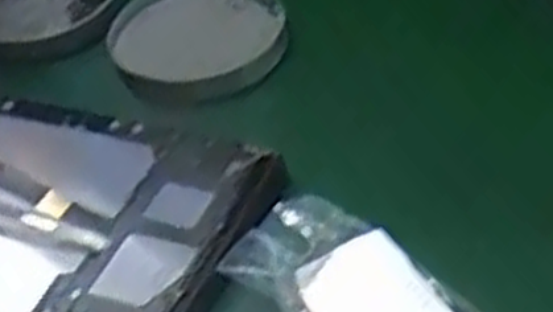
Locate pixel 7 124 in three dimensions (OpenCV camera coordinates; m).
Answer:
(-0.161, -0.019, 0.631)

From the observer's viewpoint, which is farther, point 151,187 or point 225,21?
point 225,21

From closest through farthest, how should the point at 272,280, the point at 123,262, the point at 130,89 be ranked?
1. the point at 272,280
2. the point at 123,262
3. the point at 130,89

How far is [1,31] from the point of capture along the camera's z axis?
29.13 inches

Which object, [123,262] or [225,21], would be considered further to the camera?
[225,21]

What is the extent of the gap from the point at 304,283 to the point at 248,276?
1.14 inches

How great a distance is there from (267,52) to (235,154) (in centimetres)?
11.4

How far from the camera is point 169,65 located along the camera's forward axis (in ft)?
2.202

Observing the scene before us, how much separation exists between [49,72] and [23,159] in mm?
107

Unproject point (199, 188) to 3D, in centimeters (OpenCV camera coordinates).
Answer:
(-4.0, 1.7, 55.0)

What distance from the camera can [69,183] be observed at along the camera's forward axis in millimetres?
583

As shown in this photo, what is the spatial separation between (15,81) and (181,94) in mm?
114

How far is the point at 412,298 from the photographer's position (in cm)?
46.5

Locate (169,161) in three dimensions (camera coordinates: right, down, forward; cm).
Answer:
(-5.9, 0.3, 57.9)

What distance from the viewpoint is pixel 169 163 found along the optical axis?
1.899ft

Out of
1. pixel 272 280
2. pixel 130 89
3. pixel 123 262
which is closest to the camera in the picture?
pixel 272 280

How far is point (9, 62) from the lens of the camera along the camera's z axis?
0.703 meters

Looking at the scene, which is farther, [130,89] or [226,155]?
[130,89]

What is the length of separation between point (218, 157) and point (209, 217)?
0.042 m

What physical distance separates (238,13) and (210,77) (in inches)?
2.64

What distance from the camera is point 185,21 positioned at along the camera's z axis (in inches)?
27.40

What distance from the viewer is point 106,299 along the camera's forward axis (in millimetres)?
509

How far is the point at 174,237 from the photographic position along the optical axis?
53.0 cm
